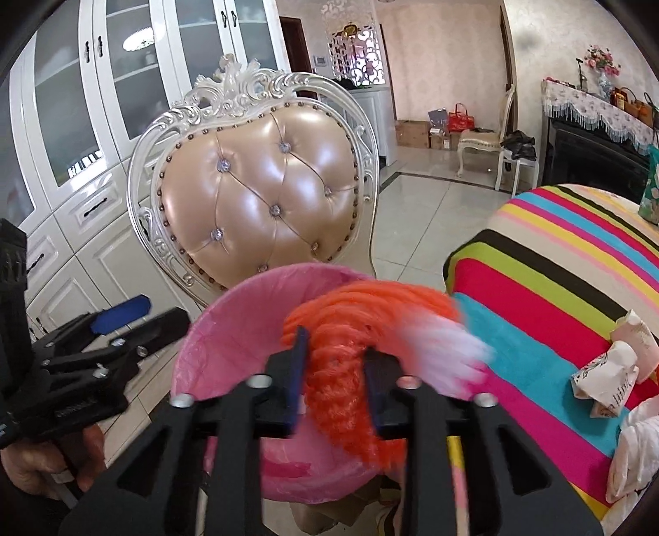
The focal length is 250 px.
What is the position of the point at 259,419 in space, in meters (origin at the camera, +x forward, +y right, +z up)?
(0.066, -0.022, -0.045)

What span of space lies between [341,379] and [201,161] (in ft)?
1.486

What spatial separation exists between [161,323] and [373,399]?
0.385ft

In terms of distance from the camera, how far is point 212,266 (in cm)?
47.4

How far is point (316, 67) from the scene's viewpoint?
2.406 metres

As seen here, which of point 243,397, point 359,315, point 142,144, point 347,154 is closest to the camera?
point 243,397

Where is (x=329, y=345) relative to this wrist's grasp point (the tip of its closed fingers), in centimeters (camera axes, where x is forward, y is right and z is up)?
(-1.8, -0.2, 0.4)

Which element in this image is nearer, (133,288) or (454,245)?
(133,288)

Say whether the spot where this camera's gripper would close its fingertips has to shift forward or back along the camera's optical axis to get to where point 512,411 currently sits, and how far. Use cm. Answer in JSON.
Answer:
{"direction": "forward", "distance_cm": 2.2}

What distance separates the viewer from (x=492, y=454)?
0.143ft

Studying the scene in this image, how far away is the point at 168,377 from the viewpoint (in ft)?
3.584

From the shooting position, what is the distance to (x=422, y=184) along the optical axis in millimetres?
2341

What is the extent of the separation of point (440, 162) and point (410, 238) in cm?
181.6

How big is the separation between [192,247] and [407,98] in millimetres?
4132

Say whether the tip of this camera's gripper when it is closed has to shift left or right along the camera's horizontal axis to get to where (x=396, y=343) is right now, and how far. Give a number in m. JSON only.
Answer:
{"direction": "right", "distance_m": 0.028}

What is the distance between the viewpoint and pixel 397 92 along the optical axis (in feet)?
10.588

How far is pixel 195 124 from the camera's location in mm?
385

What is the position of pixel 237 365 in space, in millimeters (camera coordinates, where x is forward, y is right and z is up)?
(307, -125, -124)

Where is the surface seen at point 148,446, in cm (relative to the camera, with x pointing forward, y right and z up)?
(4.5, -5.2, -4.9)

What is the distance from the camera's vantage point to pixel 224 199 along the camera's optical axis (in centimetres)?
42.3

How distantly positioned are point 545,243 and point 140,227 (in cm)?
69.6

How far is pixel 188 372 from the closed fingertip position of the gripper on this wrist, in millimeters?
186

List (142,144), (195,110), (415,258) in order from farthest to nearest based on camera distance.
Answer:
(415,258)
(195,110)
(142,144)

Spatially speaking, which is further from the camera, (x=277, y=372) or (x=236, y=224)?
(x=236, y=224)

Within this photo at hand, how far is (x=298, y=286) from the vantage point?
11.90 inches

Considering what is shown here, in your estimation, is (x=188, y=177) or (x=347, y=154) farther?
(x=347, y=154)

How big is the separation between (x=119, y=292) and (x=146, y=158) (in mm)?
917
